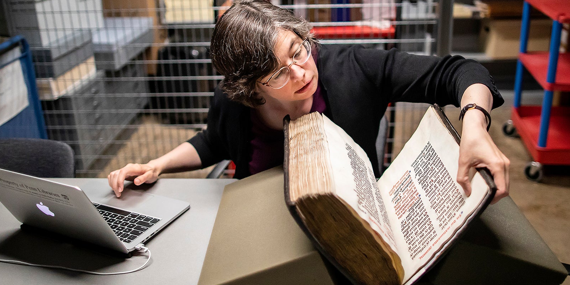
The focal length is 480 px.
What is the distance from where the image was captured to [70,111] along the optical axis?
254 cm

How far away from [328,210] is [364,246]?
8cm

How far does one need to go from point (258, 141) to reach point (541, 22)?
2.79 m

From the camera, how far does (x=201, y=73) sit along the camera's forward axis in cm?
349

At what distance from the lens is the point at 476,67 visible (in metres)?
1.01

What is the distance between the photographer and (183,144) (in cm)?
130

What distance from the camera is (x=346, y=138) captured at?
0.92 meters

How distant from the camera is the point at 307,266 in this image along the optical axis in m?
0.69

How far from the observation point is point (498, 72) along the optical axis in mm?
3743

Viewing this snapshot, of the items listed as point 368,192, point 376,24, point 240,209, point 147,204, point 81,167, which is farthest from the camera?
point 81,167

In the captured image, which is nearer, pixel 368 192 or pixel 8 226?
pixel 368 192

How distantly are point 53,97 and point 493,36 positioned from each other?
2844 millimetres

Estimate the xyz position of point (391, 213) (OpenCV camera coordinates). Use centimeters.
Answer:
(18, 12, 81)

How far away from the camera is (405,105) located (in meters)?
2.97

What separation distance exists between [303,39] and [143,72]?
257 cm

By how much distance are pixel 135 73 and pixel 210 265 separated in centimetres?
274

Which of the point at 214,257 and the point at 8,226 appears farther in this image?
the point at 8,226

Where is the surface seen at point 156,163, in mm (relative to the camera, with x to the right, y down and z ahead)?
(-316, 51, 1186)

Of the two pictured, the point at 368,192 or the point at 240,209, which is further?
the point at 240,209

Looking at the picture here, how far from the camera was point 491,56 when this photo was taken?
136 inches

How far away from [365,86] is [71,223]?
744 millimetres

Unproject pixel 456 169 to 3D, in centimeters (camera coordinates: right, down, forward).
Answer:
(24, 4, 66)

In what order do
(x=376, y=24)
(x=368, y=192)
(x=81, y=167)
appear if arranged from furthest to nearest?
(x=81, y=167) > (x=376, y=24) > (x=368, y=192)
